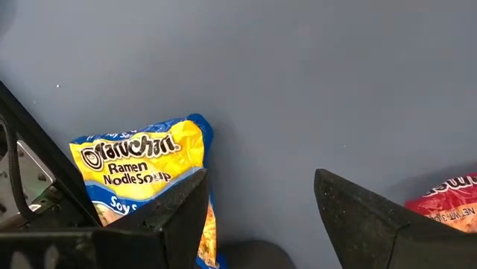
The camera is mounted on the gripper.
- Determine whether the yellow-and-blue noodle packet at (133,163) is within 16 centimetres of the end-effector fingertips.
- yes
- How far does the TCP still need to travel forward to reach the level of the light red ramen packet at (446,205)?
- about 0.6 centimetres
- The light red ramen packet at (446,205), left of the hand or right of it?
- right
